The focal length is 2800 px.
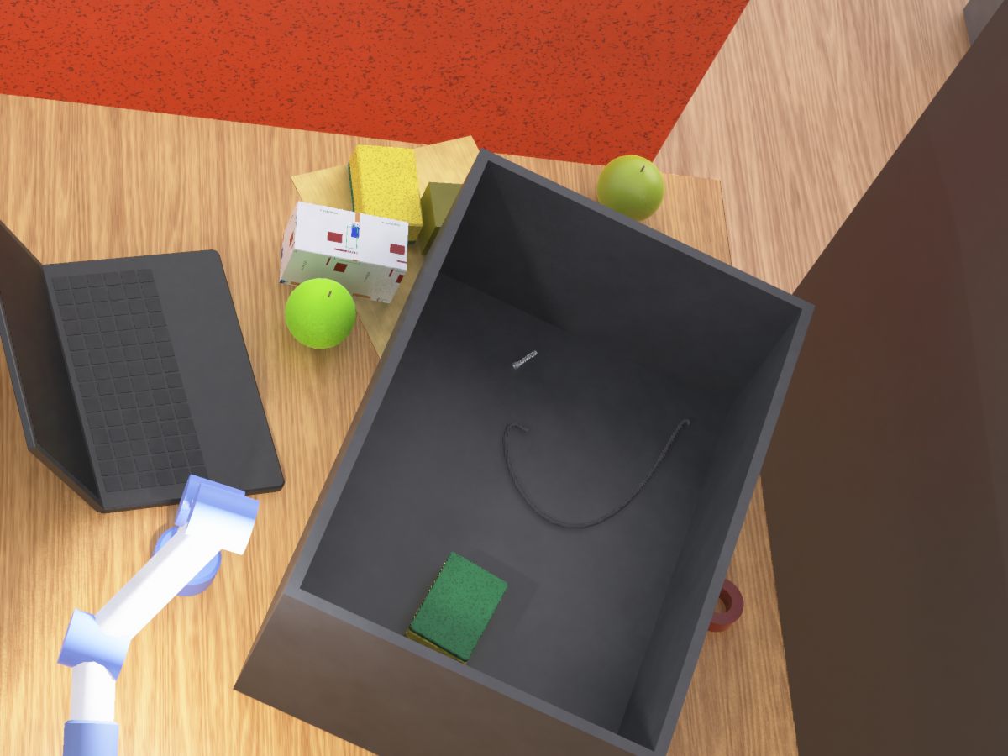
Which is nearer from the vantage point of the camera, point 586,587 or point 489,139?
point 586,587

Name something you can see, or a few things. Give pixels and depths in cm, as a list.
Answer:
- sponge [457,608]: 292.1 cm

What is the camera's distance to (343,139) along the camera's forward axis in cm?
324.0

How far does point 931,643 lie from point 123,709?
0.938 metres

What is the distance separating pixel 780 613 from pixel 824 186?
94.9cm

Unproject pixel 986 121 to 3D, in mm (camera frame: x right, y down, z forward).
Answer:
(542, -288, 3149)

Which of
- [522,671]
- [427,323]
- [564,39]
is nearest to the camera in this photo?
[522,671]

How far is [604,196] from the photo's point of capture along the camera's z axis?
10.700 feet

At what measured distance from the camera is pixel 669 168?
4231mm

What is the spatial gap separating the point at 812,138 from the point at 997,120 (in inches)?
48.45

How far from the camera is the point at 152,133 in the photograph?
3163mm

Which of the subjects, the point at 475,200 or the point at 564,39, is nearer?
the point at 475,200

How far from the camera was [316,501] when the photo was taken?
117.42 inches

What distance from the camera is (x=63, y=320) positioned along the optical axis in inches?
117.64

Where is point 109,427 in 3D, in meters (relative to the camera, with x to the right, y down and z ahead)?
(-0.414, 0.052, 2.939)

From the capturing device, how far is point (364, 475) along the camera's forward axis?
3012mm

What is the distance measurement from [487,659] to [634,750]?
0.297m

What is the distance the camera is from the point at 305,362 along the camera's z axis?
3.068m
